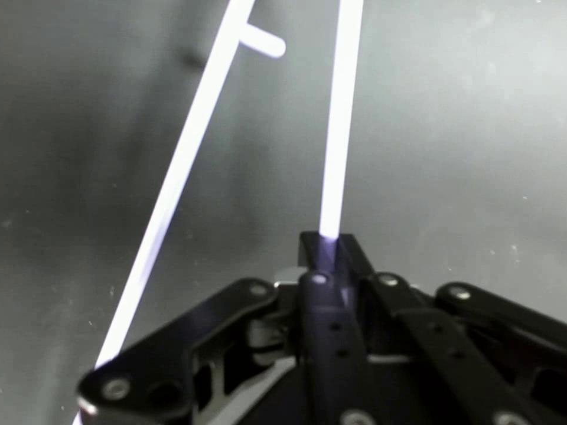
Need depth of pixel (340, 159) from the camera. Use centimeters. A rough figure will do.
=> 16 cm
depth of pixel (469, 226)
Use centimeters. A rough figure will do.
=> 27 cm
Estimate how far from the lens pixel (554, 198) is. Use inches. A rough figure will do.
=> 11 in
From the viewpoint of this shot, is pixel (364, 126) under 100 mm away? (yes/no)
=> no
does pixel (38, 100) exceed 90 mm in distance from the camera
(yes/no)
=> yes
